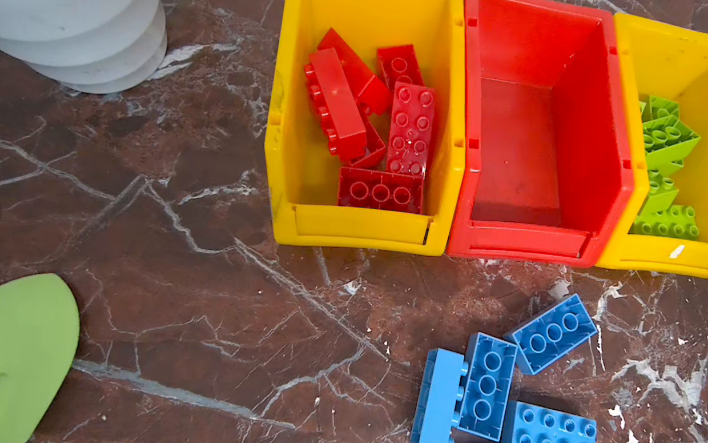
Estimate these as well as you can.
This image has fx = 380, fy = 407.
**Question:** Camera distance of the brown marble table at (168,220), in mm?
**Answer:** 308 millimetres

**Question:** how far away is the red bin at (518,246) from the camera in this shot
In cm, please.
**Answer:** 27.0 centimetres

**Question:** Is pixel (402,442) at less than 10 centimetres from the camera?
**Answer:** No

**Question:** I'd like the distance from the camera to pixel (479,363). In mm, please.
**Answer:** 261 millimetres

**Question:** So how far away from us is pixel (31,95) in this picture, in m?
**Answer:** 0.337 metres

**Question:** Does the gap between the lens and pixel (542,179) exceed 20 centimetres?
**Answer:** Yes

